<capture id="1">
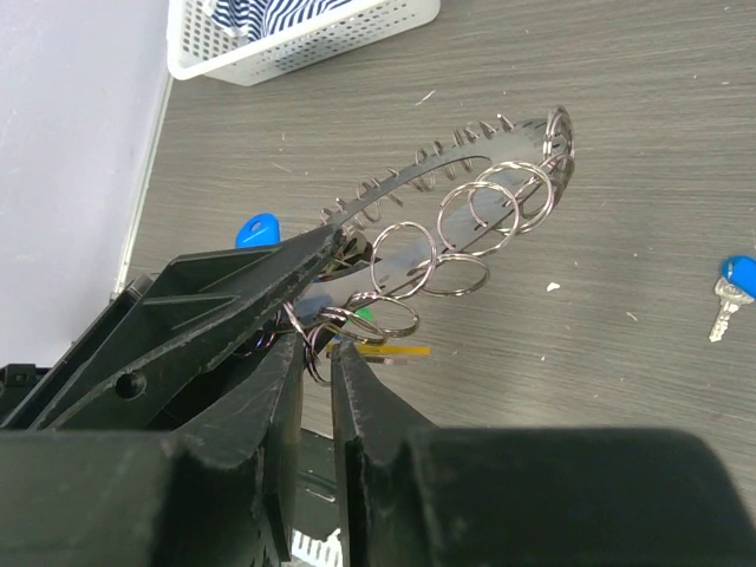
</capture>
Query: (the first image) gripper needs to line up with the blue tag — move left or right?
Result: left
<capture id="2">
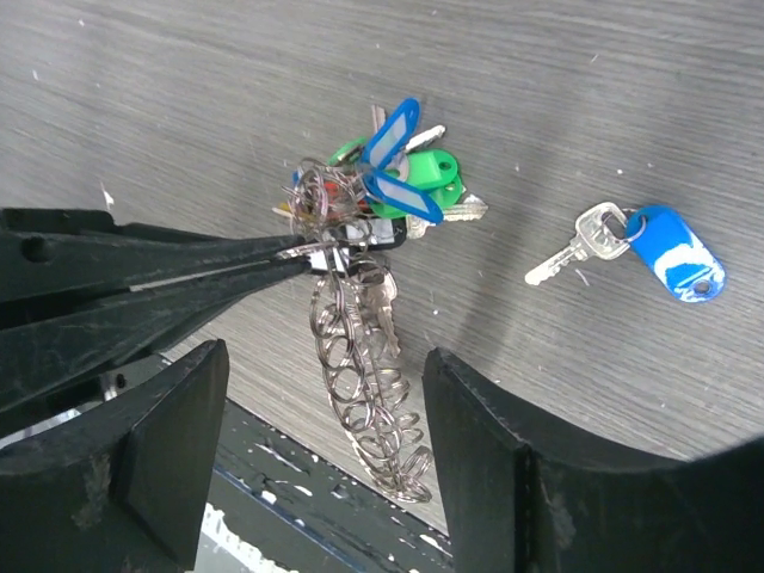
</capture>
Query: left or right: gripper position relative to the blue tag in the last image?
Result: left
